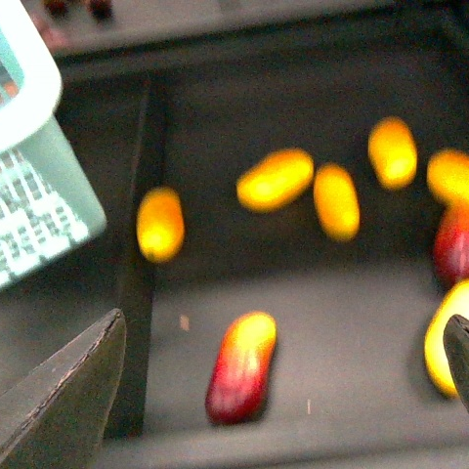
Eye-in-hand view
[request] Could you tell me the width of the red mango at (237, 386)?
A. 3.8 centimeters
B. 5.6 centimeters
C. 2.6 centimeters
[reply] B. 5.6 centimeters
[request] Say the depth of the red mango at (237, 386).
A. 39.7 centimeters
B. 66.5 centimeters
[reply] A. 39.7 centimeters
